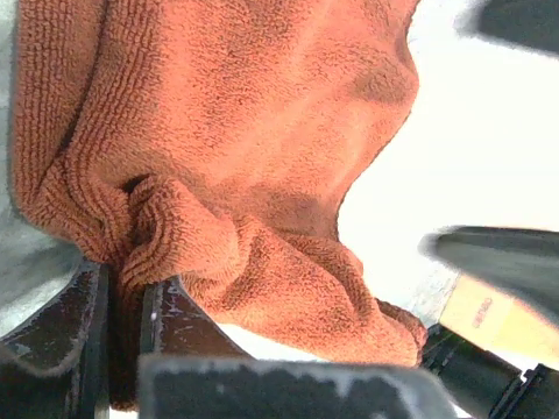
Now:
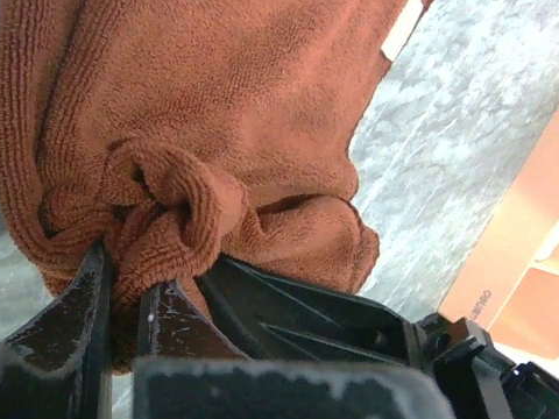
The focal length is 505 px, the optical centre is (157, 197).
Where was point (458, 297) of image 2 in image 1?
[459, 305]
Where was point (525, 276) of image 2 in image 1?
hidden
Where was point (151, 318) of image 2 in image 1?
on the gripper
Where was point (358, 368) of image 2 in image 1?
on the gripper
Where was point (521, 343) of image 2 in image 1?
[525, 349]
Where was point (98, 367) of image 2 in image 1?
on the gripper
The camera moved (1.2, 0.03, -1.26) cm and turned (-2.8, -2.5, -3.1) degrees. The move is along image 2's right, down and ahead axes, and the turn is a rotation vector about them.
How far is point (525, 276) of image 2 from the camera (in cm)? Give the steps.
Match in image 1: hidden, so can't triangulate
Depth ≈ 43.1 cm
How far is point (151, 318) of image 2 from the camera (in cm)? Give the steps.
Match in image 1: it moves with the camera, so can't triangulate
Depth ≈ 9.1 cm
